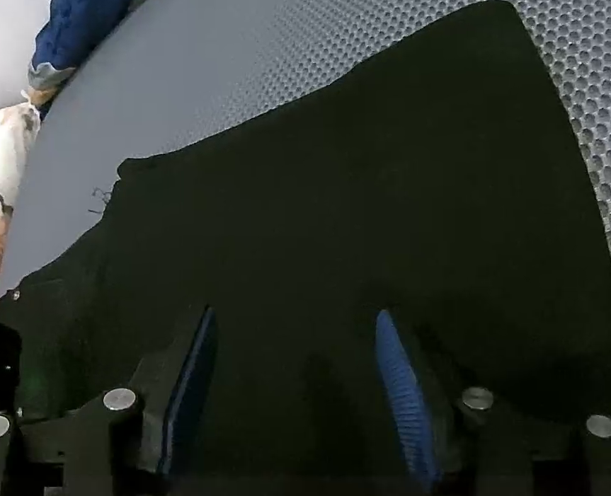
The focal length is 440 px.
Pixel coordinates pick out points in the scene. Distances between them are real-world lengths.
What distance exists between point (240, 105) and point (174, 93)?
9.9 centimetres

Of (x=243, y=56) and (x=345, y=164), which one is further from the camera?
(x=243, y=56)

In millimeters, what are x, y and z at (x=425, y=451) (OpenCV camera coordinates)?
(22, 37, 72)

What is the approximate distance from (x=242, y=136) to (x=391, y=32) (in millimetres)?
95

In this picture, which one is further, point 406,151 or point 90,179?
point 90,179

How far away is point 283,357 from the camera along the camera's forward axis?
0.564 feet

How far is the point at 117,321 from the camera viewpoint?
0.25 metres

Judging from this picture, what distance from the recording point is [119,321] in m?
0.24

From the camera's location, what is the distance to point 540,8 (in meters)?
0.14

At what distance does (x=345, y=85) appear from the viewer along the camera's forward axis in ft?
0.62

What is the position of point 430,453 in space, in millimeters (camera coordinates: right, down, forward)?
(22, 36, 69)

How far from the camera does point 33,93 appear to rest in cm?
62.7

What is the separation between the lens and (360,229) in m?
0.17

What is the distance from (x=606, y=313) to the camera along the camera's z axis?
4.16 inches

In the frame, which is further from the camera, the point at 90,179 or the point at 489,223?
the point at 90,179

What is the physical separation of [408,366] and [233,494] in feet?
0.40

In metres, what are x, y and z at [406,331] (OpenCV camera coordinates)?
(0.024, 0.020, 0.102)

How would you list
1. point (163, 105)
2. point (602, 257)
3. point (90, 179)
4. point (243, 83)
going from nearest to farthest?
point (602, 257), point (243, 83), point (163, 105), point (90, 179)

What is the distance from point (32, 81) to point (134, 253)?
0.58 metres

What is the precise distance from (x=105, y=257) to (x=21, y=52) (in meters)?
0.69

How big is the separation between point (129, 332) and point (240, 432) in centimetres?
10.2

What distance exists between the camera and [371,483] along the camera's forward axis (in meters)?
0.13

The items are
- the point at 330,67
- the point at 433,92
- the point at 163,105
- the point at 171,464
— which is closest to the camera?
the point at 171,464
